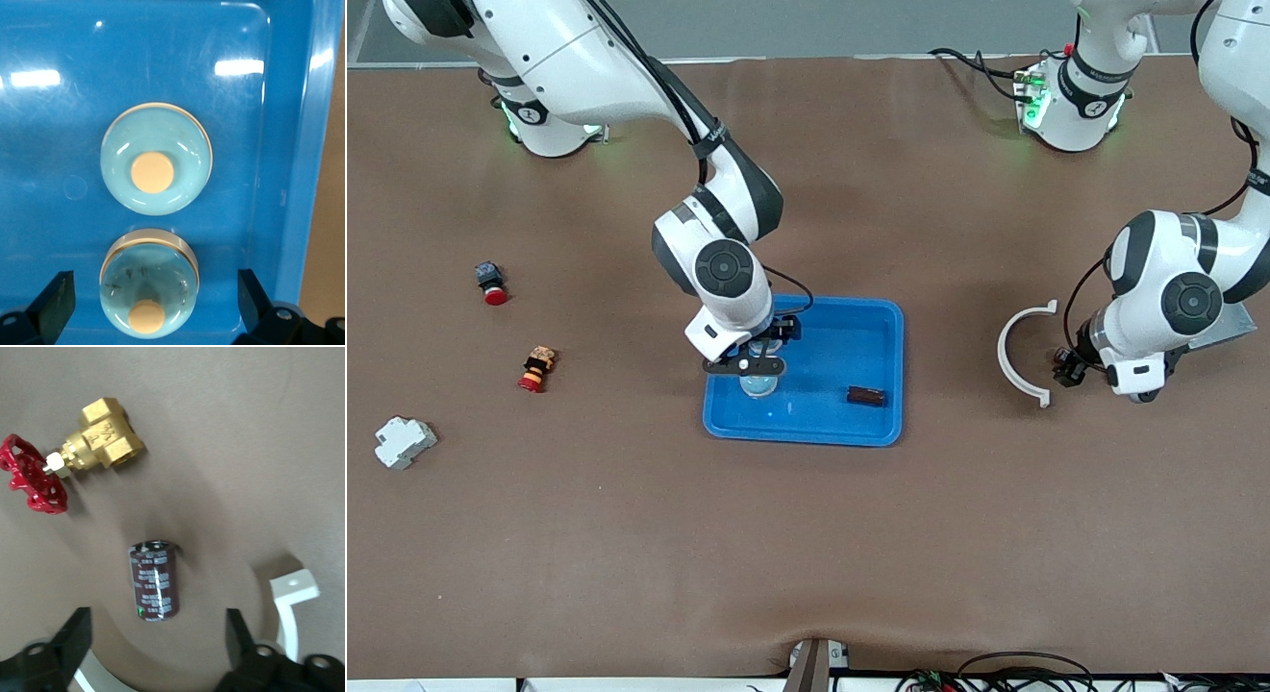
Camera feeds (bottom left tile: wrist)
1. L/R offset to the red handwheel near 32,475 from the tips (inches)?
Left: 2.8 inches
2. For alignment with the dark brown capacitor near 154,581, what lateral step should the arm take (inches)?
Left: 0.1 inches
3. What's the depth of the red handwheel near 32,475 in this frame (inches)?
About 6.2 inches
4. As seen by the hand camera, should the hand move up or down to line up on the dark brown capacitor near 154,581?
Up
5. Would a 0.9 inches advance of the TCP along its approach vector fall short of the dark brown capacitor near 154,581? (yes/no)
No
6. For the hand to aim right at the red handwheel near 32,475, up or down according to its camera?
Up
